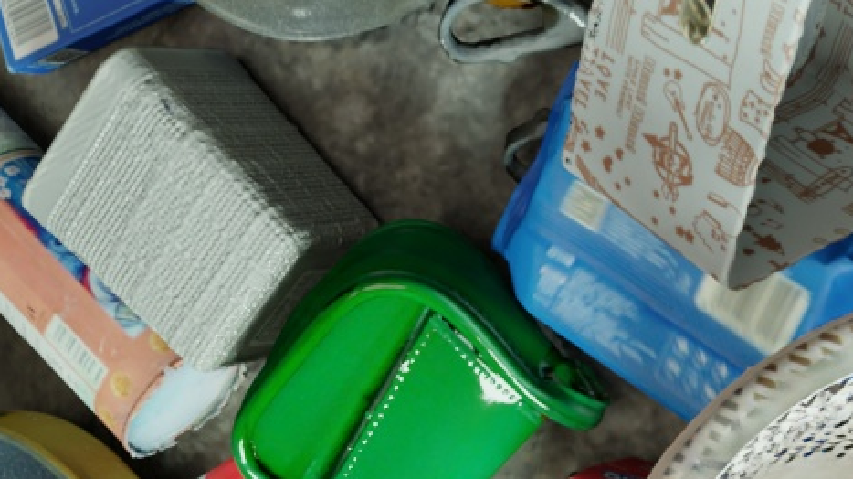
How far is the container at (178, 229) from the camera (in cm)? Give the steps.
Opposite edges: (87, 86), (305, 295)
True size ~ 12.8 cm
Size in pixels = sqrt((305 - 87)**2 + (295 - 86)**2) = 302 px
Focal length ~ 1680 px
Depth = focal length * true size / size in pixels = 1680 * 12.8 / 302 = 71.2 cm
